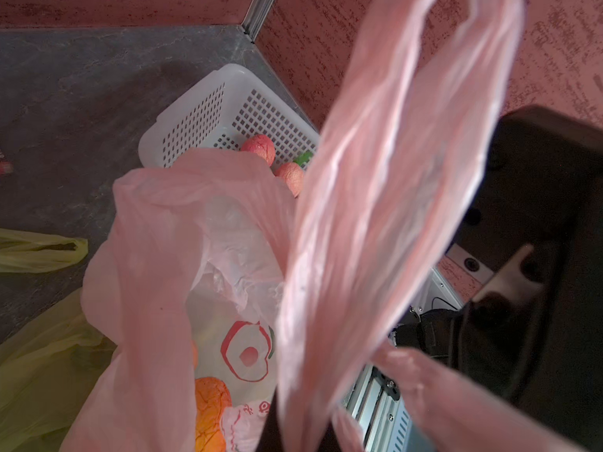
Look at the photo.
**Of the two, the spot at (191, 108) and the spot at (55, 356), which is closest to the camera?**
spot at (55, 356)

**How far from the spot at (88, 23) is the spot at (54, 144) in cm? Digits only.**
24.4

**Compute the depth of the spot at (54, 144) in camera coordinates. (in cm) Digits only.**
32.5

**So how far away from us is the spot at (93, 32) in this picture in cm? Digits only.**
41.3

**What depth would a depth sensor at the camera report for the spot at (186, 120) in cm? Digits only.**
35.2

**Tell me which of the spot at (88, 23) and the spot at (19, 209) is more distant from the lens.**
spot at (88, 23)

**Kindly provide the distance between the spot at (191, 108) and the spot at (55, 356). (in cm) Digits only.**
29.5

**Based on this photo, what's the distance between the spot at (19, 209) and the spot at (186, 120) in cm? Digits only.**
20.5

